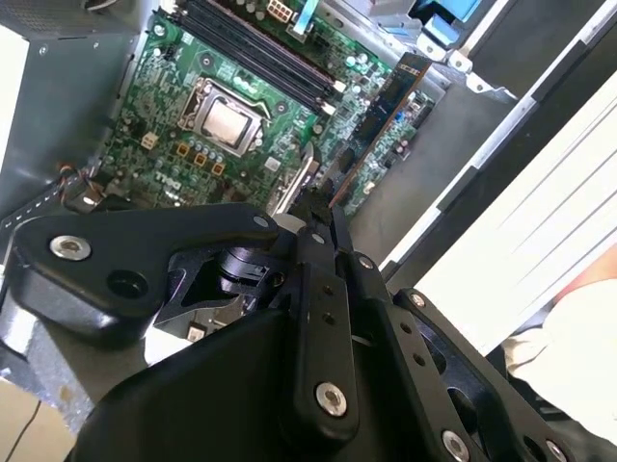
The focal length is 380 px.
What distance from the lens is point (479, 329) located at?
0.509 m

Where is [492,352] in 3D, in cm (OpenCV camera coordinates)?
(39.9, 26.5, 81.7)

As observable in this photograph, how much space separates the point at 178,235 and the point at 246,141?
288 mm

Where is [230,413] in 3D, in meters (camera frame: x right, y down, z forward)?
(-0.012, 0.029, 0.061)

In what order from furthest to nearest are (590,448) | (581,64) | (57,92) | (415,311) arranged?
(590,448), (57,92), (581,64), (415,311)

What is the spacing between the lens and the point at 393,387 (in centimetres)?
7.6

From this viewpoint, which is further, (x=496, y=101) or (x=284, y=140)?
(x=284, y=140)

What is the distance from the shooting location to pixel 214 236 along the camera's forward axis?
94 mm

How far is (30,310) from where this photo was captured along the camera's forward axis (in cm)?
6.5

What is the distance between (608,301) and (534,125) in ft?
1.543

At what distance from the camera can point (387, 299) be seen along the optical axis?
10.9 cm

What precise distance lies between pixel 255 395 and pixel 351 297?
50 mm

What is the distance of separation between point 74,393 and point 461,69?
0.712 ft

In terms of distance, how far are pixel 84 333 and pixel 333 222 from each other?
96mm

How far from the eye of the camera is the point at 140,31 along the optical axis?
32.5 cm

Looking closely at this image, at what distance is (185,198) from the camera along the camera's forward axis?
392 mm

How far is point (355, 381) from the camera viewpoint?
0.229 feet

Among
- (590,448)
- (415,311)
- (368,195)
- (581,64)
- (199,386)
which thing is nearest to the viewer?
(199,386)

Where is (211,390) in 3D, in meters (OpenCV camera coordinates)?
(-0.016, 0.027, 0.063)

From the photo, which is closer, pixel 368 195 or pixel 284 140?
pixel 284 140

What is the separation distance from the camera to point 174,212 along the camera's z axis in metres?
0.093

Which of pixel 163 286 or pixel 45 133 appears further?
pixel 45 133

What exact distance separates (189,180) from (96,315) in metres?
0.329
